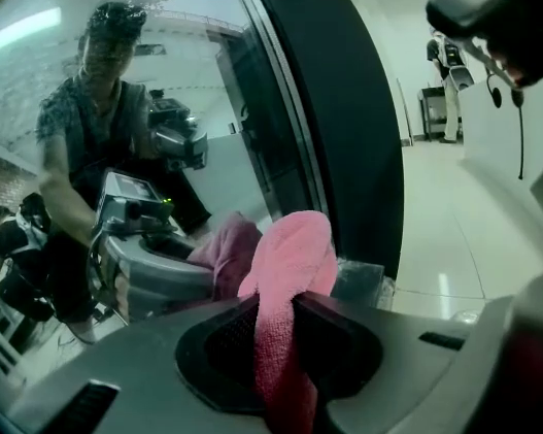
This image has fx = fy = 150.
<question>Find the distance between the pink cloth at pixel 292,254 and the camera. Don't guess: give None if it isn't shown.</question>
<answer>about 10.0cm</answer>
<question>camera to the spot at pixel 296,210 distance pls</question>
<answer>about 23.9cm</answer>
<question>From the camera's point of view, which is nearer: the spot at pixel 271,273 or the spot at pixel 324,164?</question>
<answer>the spot at pixel 271,273</answer>
